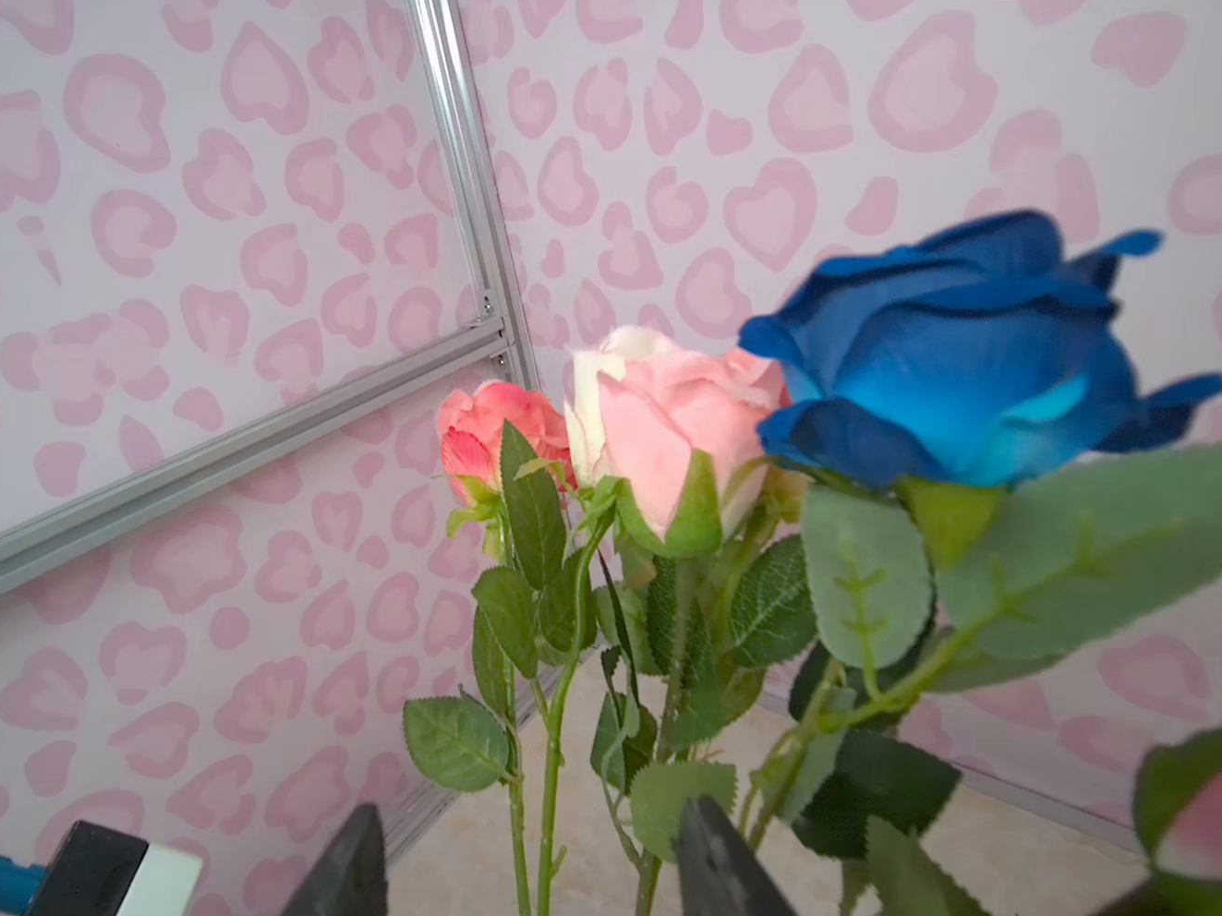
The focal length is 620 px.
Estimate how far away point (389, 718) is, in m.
0.68
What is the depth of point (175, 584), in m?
0.51
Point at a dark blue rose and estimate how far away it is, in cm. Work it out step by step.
Location: (949, 353)
Endpoints: (948, 229), (1012, 482)
Span in pixels = sqrt((1012 - 948)^2 + (482 - 229)^2) = 261 px
Real span ≈ 4.7 cm
Depth = focal length * real span / span in pixels = 620 * 4.7 / 261 = 11.2 cm
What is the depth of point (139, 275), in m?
0.47
